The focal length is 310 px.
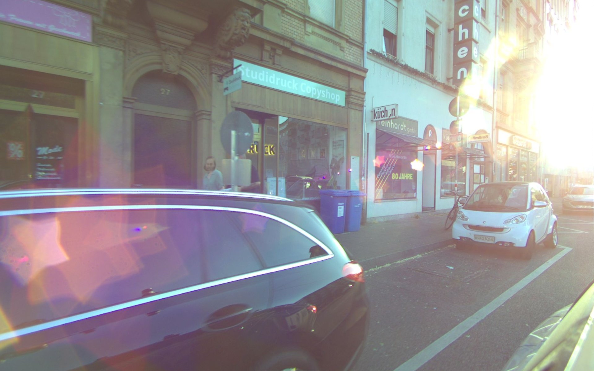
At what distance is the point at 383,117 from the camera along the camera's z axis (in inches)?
369

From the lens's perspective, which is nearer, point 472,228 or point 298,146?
point 472,228

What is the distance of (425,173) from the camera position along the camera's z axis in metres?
13.0

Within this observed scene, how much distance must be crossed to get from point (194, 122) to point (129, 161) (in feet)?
5.06

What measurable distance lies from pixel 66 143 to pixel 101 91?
119 cm

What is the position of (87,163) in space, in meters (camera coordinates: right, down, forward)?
(-3.24, -0.28, 4.84)

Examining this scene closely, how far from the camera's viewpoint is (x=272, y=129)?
445 inches

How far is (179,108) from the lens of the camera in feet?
20.0

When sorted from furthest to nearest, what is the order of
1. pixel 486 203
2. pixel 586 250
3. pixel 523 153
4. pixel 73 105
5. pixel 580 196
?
pixel 523 153, pixel 580 196, pixel 486 203, pixel 586 250, pixel 73 105

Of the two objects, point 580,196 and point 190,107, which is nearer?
point 190,107

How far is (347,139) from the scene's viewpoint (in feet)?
29.2

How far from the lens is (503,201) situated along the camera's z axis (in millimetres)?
7900

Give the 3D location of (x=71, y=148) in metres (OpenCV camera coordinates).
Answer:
(-3.91, -0.57, 5.42)

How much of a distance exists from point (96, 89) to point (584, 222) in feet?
52.1

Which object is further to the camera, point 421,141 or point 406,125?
point 406,125

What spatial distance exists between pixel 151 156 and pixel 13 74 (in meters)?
2.26

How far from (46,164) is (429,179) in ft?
41.2

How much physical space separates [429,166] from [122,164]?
1157 centimetres

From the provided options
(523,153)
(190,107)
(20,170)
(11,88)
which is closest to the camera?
(190,107)

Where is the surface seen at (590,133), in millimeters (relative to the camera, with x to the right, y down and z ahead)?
(38174, -5974, 39393)

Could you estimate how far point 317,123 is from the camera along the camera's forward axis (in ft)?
29.4

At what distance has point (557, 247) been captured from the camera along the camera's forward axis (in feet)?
23.7

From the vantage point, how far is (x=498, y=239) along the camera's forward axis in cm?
634
